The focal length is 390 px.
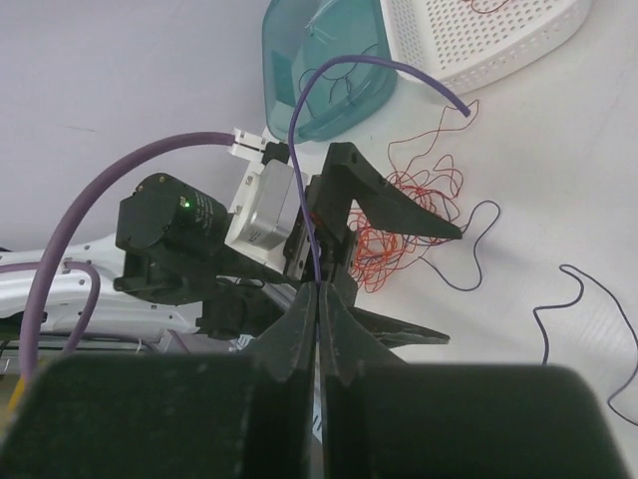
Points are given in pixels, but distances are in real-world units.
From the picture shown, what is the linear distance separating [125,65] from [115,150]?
14.9cm

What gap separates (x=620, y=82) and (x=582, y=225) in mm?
167

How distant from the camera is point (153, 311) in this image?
0.50 meters

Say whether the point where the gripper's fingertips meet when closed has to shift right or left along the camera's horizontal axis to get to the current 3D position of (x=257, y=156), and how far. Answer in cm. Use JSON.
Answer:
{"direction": "left", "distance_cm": 3.6}

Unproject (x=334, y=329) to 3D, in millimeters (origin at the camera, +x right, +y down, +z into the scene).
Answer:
(3, 21, 91)

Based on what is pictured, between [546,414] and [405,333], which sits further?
[405,333]

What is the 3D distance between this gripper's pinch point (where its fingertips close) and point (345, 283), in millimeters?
147

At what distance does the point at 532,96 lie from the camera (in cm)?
48.7

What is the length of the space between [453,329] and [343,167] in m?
0.30

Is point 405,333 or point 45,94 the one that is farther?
point 45,94

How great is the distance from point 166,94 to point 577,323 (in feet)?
2.47

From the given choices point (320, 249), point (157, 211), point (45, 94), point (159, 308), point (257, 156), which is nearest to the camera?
point (257, 156)

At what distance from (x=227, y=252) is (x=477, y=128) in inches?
15.53

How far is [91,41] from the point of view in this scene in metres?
0.63

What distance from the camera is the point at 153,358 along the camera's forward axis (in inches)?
1.34

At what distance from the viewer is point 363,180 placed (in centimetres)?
28.8

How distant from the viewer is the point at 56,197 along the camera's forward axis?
675 mm

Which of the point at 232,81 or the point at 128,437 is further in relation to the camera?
the point at 232,81

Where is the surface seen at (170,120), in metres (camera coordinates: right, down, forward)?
(-0.296, -0.233, 0.762)

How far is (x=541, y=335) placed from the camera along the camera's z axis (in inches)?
16.39

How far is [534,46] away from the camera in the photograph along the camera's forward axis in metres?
0.45

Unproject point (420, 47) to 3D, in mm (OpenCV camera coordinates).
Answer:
(152, -292, 592)

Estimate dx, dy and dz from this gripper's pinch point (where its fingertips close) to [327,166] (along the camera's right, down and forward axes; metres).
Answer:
(0.006, -0.069, 0.128)

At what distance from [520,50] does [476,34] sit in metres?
0.12

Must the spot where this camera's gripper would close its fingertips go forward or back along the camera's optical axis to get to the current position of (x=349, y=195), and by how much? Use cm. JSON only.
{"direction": "forward", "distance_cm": 14.7}

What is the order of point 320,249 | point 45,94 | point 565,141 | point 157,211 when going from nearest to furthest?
point 157,211, point 320,249, point 565,141, point 45,94

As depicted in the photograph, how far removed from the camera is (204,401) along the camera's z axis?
0.101 ft
